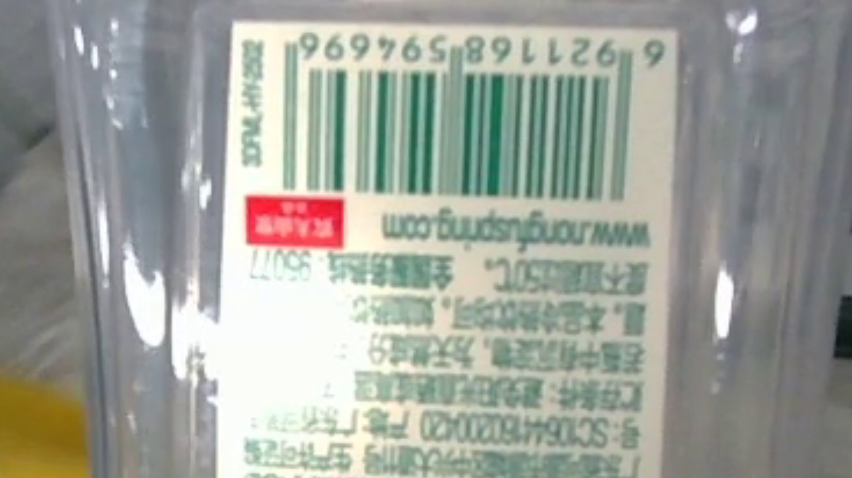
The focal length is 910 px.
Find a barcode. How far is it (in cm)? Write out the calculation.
Location: (416, 133)
Edges: (284, 122), (627, 126)
Size in pixels = √((627 - 284)² + (126 - 122)²) = 343 px
True size ≈ 2.9 cm
Depth = focal length × true size / size in pixels = 910 × 2.9 / 343 = 7.7 cm
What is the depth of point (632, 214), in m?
0.08
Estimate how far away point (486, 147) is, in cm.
7.6
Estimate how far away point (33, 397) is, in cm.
31.3
